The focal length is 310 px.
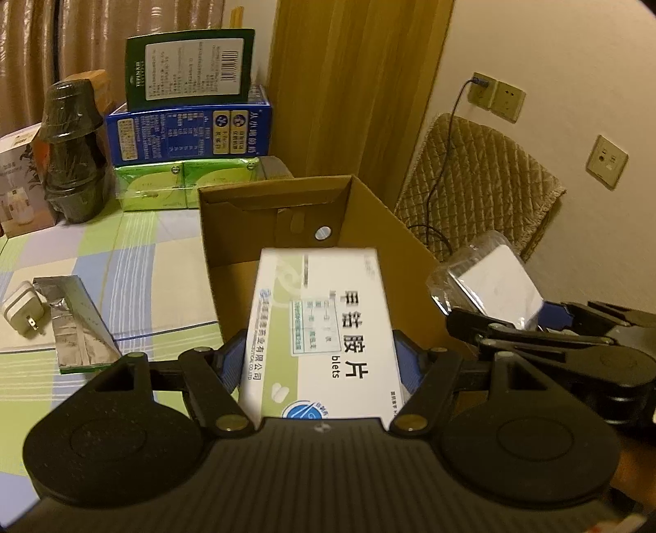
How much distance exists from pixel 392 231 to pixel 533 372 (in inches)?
11.16

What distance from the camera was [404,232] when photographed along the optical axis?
32.8 centimetres

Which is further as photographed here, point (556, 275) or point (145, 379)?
point (556, 275)

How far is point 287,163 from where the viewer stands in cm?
74.6

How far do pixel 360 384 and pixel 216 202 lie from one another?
29.2cm

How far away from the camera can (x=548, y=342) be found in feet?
0.354

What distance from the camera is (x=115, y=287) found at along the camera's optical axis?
35.1cm

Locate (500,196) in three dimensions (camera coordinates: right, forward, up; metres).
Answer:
(0.406, 0.606, 0.149)

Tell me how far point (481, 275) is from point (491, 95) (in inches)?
26.99

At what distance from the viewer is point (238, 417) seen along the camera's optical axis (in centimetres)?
6.2

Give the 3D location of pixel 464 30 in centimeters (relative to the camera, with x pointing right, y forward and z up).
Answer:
(38.8, 59.4, 63.6)

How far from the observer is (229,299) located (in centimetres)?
37.4

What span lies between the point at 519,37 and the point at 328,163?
624 mm

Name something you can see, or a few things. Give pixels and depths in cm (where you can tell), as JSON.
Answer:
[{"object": "open cardboard box", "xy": [230, 230], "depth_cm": 37.8}, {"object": "white plug adapter", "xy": [23, 314]}, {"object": "silver foil packet", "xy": [78, 324], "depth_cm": 25.1}, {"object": "green box", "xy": [189, 66], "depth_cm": 35.0}, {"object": "clear case", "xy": [488, 283]}, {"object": "blue box", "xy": [189, 131], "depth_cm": 41.5}]

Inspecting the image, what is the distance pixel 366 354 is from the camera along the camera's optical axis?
128mm

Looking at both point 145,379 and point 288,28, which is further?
point 288,28

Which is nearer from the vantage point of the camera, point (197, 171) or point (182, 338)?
point (182, 338)

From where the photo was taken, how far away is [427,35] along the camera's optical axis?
24.99 inches
